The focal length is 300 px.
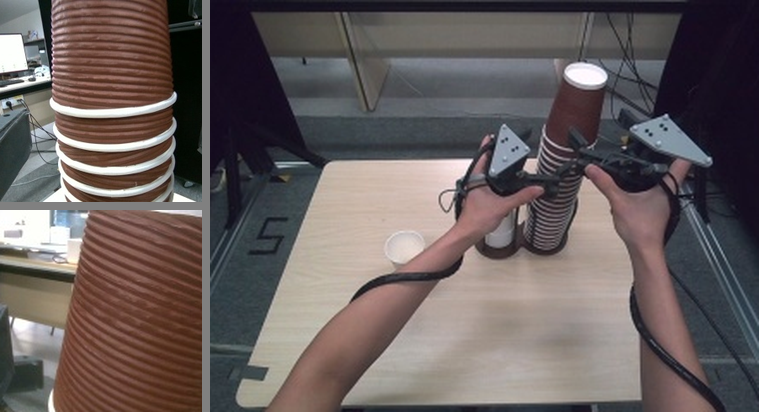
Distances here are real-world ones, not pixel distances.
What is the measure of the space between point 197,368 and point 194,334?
15 millimetres

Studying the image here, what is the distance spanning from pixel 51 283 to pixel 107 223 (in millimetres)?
1762

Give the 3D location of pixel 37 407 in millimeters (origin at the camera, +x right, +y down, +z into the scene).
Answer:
(-347, 531, 1694)

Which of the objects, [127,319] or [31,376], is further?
[31,376]

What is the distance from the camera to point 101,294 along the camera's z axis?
118 mm

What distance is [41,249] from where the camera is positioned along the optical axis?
1.797 metres

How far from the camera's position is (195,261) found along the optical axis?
11.0 cm

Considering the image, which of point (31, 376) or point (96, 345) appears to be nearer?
point (96, 345)

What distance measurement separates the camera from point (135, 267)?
11.0cm

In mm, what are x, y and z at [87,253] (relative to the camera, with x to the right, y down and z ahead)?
(-6, -24, 124)

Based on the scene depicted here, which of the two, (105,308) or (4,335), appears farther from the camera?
(105,308)

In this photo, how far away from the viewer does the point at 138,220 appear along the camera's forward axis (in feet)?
0.354

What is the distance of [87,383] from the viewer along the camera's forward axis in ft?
0.419

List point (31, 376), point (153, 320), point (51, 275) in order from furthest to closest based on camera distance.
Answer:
1. point (51, 275)
2. point (31, 376)
3. point (153, 320)

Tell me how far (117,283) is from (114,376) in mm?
37

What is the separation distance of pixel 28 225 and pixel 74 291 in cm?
434.9

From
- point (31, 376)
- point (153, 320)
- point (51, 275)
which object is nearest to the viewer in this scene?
point (153, 320)

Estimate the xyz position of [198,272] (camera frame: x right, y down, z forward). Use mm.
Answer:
(37, -15, 112)

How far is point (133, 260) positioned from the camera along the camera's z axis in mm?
110

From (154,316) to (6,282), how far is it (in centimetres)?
199.7

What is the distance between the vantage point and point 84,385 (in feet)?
0.422

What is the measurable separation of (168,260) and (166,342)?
1.24 inches

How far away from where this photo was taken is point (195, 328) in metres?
0.117
